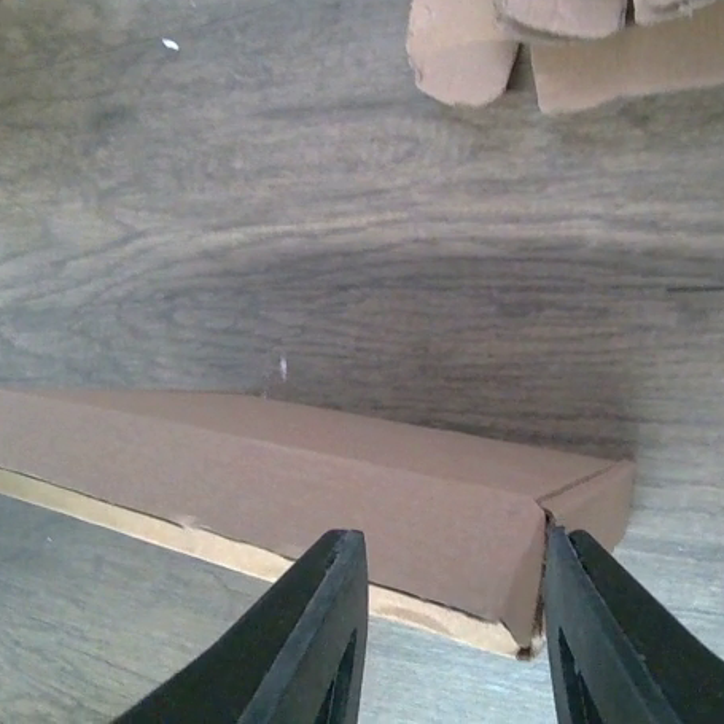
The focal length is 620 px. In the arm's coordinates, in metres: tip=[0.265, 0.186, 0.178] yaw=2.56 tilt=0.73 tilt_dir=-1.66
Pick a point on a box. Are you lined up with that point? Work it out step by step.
Box: at (258, 470)
Spot straight below the gripper: (526, 539)
Offset right in the image ~ -0.075 m
Offset up in the image ~ 0.014 m
Image right, in the arm's axes = (cos(yaw), sin(yaw)) = (cos(2.56), sin(2.56)) = (-0.836, 0.549)
Image up, in the arm's axes = (-sin(yaw), cos(yaw)) = (-0.549, -0.836)
Move = offset right * image right + offset up * image up = -0.075 * (-0.836, 0.549) + 0.014 * (-0.549, -0.836) = (0.055, -0.053) m
New position = tip + move = (0.265, 0.186) + (0.055, -0.053) = (0.320, 0.133) m
Distance to move = sqrt(0.055**2 + (-0.053)**2) = 0.076 m
Lined up (within 0.02 m)? 0.076 >= 0.02, so no
